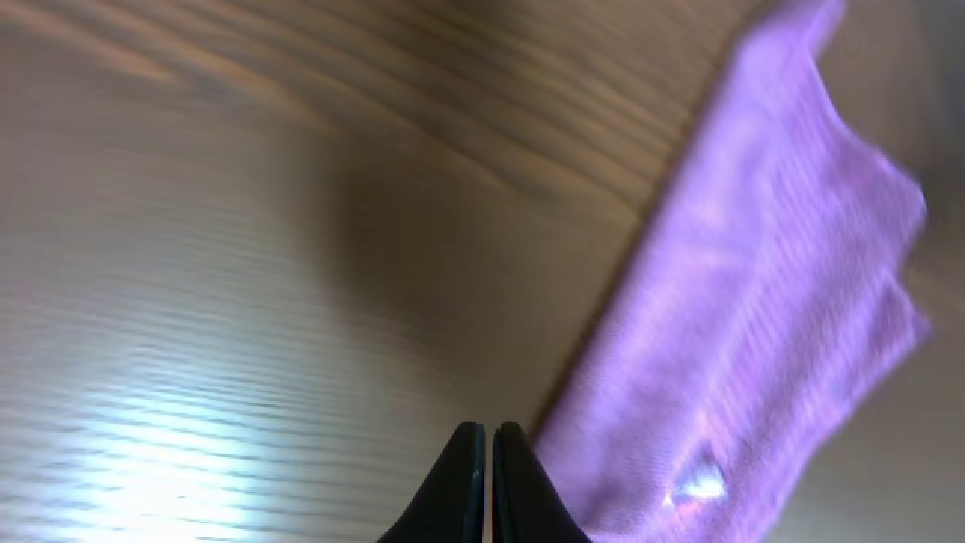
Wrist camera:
Before grasping the purple cloth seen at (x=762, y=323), should you move the gripper right?
Yes
What is the depth value of the purple cloth?
11.2 inches
